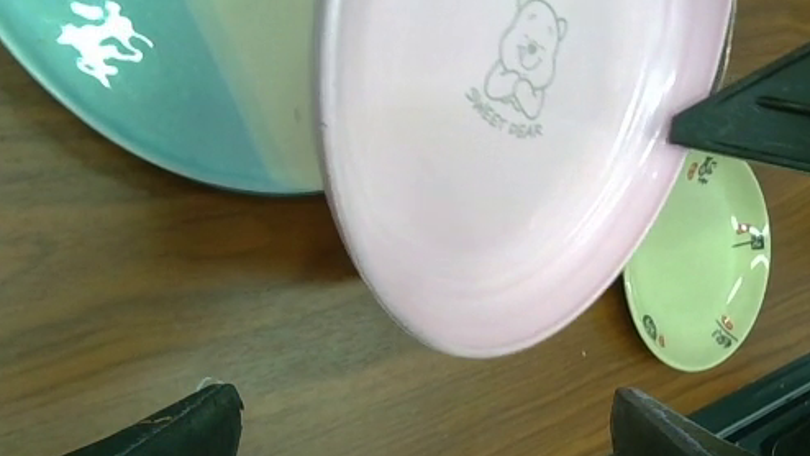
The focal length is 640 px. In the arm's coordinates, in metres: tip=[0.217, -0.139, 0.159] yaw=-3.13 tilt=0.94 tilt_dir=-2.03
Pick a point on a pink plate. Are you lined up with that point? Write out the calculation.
Pink plate: at (517, 41)
Where the gripper would land, going straight down: (250, 339)
Offset right in the picture ≈ 0.052 m
Offset up in the picture ≈ 0.102 m
Picture right, in the arm's axes = (cos(yaw), sin(yaw)) = (cos(-3.13), sin(-3.13)) = (-1.000, -0.012)
Picture up, in the arm's axes = (-sin(yaw), cos(yaw)) = (0.012, -1.000)
Move = offset right * picture right + offset up * picture up = 0.052 * (-1.000, -0.012) + 0.102 * (0.012, -1.000) = (-0.051, -0.103) m
Target = tip + move = (0.217, -0.139) + (-0.051, -0.103) = (0.166, -0.242) m
Distance to move = sqrt((-0.051)^2 + (-0.103)^2) = 0.115 m
Lined up (within 0.02 m)? 0.115 >= 0.02, so no
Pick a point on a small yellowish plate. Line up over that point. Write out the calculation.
Small yellowish plate: at (699, 271)
Where the gripper would land, going straight down: (250, 339)
Offset right in the picture ≈ 0.301 m
Offset up in the picture ≈ 0.033 m
Picture right, in the arm's axes = (cos(yaw), sin(yaw)) = (cos(-3.13), sin(-3.13)) = (-1.000, -0.012)
Picture up, in the arm's axes = (-sin(yaw), cos(yaw)) = (0.012, -1.000)
Move = offset right * picture right + offset up * picture up = 0.301 * (-1.000, -0.012) + 0.033 * (0.012, -1.000) = (-0.301, -0.037) m
Target = tip + move = (0.217, -0.139) + (-0.301, -0.037) = (-0.084, -0.176) m
Distance to move = sqrt((-0.301)^2 + (-0.037)^2) = 0.303 m
Lined up already (within 0.02 m)? 0.303 >= 0.02, so no
